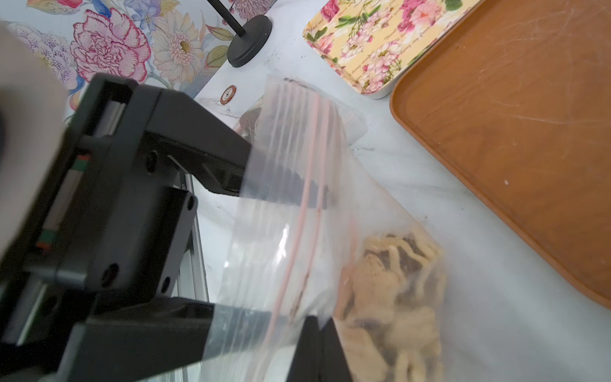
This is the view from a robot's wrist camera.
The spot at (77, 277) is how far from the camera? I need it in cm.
8.0
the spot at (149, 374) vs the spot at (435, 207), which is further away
spot at (435, 207)
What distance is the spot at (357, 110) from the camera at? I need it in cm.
28.0
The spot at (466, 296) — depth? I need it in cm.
15.9
